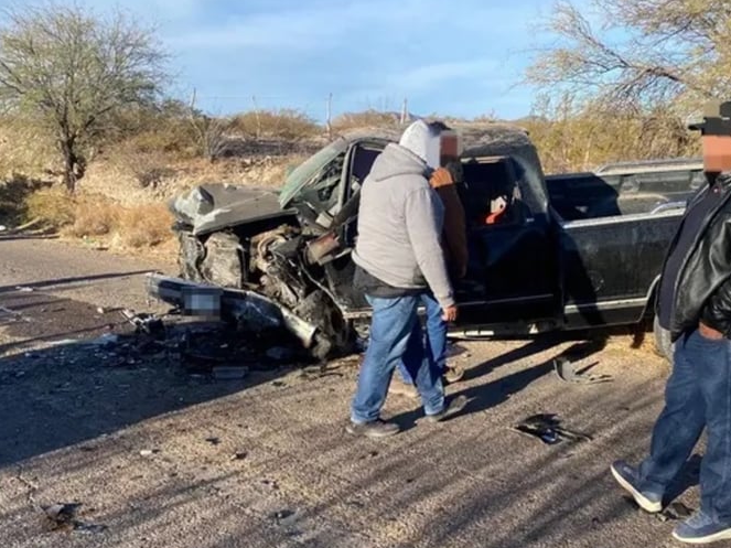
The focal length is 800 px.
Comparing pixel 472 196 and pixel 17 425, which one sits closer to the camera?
pixel 17 425

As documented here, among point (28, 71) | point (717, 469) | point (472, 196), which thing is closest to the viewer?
point (717, 469)

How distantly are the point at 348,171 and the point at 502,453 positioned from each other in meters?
2.84

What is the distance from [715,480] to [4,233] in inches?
599

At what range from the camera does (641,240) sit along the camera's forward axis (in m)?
5.89

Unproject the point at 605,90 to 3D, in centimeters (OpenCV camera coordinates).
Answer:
(387, -295, 1263)

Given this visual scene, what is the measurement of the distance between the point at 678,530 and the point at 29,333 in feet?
19.2

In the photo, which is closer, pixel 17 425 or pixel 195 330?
pixel 17 425

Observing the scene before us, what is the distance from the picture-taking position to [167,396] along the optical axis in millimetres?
5534

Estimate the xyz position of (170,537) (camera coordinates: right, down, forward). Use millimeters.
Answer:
(-838, 1140, 3509)

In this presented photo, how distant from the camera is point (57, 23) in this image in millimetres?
20168

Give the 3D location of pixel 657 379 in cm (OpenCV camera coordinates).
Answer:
(221, 80, 584)

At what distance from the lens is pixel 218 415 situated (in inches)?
203

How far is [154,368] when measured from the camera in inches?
243

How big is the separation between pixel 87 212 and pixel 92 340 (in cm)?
917

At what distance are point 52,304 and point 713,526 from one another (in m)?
7.15

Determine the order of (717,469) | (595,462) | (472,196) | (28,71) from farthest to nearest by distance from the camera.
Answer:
(28,71)
(472,196)
(595,462)
(717,469)

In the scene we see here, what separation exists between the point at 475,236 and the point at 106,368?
294 centimetres

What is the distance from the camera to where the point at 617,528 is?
3.50 metres

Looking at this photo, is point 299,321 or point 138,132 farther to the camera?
point 138,132

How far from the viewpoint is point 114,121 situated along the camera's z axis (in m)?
20.7

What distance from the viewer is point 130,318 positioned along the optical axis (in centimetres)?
761

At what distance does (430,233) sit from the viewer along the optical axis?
171 inches
